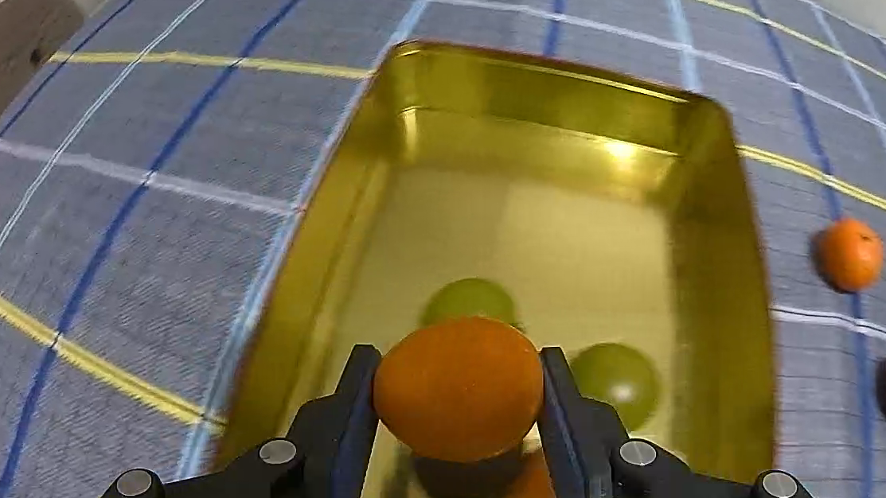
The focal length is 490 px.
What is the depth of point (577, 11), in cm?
35.2
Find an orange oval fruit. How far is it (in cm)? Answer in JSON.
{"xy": [459, 387], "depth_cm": 9.9}
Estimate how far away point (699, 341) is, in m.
0.20
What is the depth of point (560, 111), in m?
0.25
